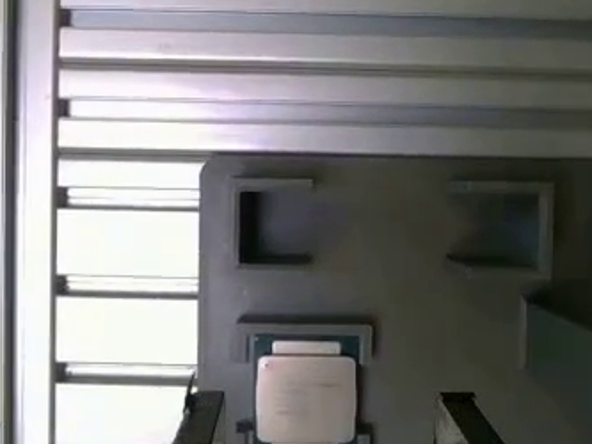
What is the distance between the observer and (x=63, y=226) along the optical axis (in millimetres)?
312

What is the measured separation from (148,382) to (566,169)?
21.0 centimetres

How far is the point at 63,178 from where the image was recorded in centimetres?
31.0

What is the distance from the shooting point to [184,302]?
0.316m

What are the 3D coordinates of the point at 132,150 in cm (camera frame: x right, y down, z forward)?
(-7.3, -3.2, 31.1)

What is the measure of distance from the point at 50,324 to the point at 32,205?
5.4 centimetres

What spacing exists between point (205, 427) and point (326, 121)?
0.644 ft

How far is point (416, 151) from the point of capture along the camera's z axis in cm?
31.4

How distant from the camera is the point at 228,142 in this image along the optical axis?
312 millimetres

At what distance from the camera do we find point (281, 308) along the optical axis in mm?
310

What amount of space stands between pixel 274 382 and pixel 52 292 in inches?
4.26

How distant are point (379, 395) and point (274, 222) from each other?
90 millimetres

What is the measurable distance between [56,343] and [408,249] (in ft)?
0.537

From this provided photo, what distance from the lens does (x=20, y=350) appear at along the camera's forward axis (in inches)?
12.43

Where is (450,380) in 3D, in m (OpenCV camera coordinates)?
(0.068, 0.070, 0.315)

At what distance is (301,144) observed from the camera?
313 mm

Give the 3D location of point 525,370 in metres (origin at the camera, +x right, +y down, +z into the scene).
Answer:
(0.102, 0.066, 0.317)

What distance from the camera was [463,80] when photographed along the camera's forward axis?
12.34 inches
